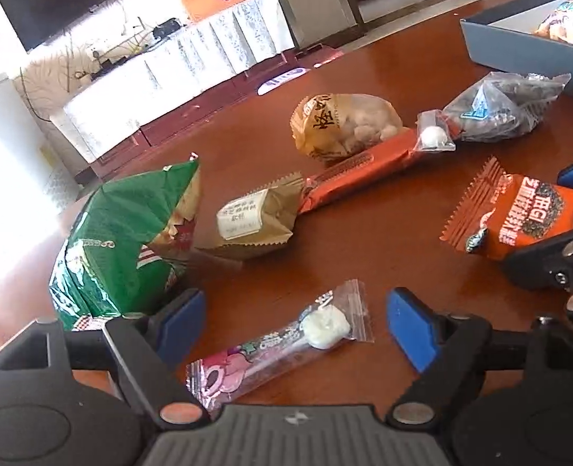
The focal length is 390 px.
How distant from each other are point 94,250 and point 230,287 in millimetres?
82

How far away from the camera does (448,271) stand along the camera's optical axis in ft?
0.569

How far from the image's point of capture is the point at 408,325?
0.423 feet

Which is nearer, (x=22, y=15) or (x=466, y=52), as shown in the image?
(x=466, y=52)

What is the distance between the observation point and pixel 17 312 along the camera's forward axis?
0.333 m

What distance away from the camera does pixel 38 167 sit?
1.731 metres

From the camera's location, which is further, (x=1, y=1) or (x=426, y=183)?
(x=1, y=1)

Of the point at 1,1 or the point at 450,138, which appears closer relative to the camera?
the point at 450,138

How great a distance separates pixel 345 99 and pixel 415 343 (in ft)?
0.641

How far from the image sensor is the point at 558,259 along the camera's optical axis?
4.26 inches

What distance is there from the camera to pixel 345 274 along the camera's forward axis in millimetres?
201

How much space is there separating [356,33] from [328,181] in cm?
233.0

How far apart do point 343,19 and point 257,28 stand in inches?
30.11

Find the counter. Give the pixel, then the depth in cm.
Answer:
[247,127], 41.3 cm

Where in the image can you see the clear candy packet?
[284, 348]

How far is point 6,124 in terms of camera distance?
1.542 metres

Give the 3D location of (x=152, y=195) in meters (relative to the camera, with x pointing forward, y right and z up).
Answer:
(0.229, -0.081, 0.022)

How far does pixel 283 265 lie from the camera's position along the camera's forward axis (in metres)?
0.227

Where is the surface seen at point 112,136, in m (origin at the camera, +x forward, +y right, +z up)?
(1.786, -0.871, 0.468)
